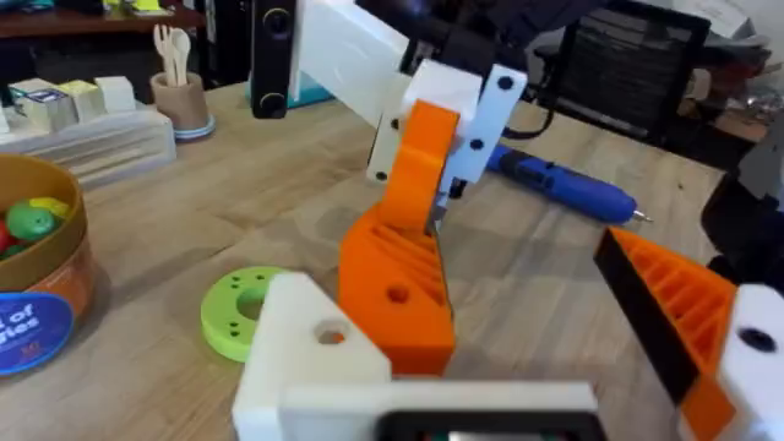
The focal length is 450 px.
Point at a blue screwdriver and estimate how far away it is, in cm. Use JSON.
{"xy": [564, 190], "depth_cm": 57.7}
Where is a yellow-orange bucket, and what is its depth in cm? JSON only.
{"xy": [30, 305], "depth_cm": 26.1}
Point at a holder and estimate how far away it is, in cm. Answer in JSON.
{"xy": [221, 316], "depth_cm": 33.2}
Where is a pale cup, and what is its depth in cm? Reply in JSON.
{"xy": [184, 104], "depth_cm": 54.6}
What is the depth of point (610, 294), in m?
0.457
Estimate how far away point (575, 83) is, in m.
1.679
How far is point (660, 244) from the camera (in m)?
0.555
